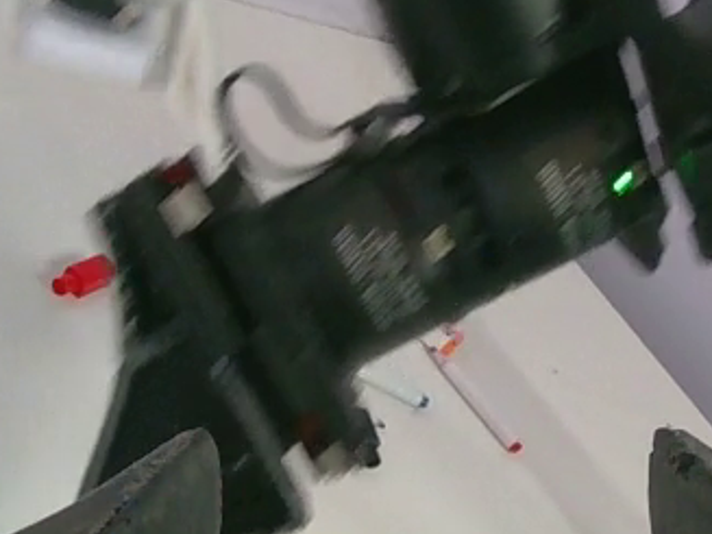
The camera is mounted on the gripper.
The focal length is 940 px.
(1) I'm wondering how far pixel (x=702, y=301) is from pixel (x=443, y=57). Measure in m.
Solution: That's roughly 0.680 m.
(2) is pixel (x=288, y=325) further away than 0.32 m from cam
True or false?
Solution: False.
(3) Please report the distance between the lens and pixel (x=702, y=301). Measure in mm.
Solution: Pixel (x=702, y=301) sits about 843 mm away.
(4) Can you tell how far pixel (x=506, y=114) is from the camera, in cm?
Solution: Maybe 25.3 cm.
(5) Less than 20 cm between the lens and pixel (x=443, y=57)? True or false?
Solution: False.
